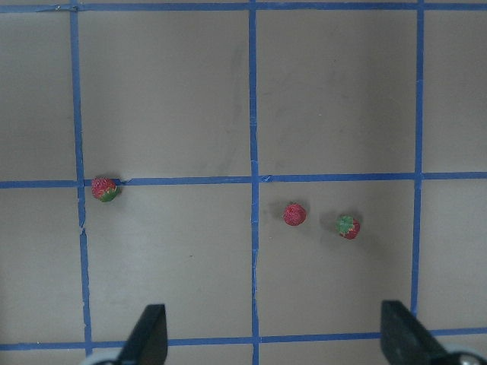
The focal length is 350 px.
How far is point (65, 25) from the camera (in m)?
0.474
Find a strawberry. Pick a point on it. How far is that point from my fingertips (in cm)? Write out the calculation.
Where the fingertips would meet: at (271, 310), depth ≈ 16.0 cm
Strawberry: at (105, 190), depth ≈ 46.8 cm
Ahead = object depth − fingertip depth = 46.8 − 16.0 = 30.8 cm
Right of the fingertips ≈ -19.6 cm
Down from the fingertips ≈ -4.9 cm
Straight-line distance = √(ahead² + right² + down²) = √(30.8² + (-19.6)² + (-4.9)²) = 36.8 cm
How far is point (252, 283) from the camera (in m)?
0.513
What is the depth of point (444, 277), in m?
0.522
